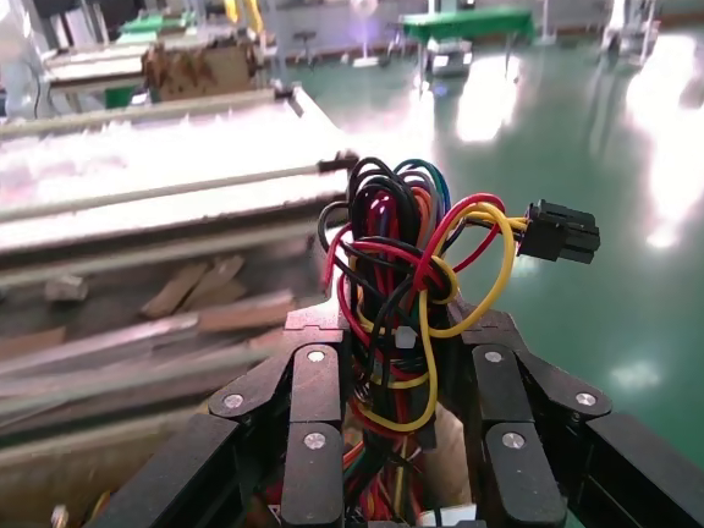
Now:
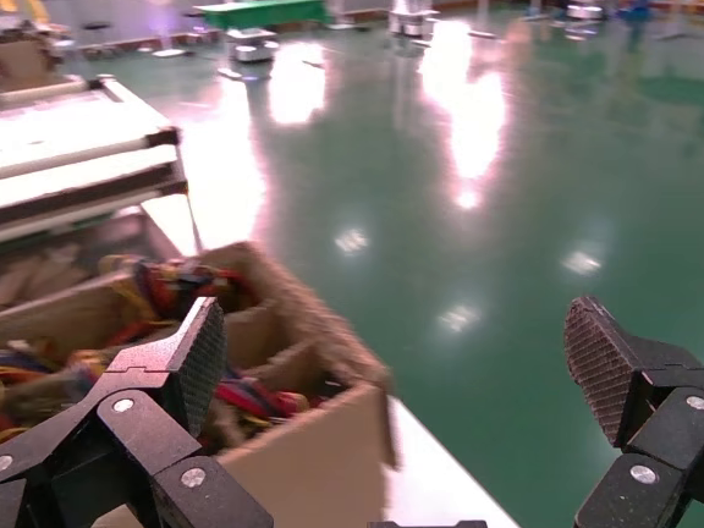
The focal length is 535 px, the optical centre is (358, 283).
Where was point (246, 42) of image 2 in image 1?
[442, 54]
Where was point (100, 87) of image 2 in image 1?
[289, 96]
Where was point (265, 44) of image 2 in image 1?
[462, 57]
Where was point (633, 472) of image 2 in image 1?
on the gripper
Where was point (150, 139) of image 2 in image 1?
[323, 166]
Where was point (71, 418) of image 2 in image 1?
on the gripper
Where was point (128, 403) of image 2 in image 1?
on the gripper
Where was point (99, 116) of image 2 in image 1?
[280, 131]
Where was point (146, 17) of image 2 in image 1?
[350, 28]
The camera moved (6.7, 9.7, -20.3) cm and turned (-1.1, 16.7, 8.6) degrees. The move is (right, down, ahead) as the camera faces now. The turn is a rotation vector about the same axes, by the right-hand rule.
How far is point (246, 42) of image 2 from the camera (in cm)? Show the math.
In image 1: (442, 54)
Lens distortion: small
Corrected for the turn = (442, 54) rotated by (1.1, -16.7, -8.6) degrees = (249, 42)
Shift in x = 249 - 246 = 3 px, too small to triangulate
Estimated depth ≈ 526.7 cm
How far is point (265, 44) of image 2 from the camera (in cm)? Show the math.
In image 1: (462, 57)
Lens distortion: small
Corrected for the turn = (462, 57) rotated by (1.1, -16.7, -8.6) degrees = (270, 44)
Shift in x = 270 - 265 = 5 px, too small to triangulate
Estimated depth ≈ 540.0 cm
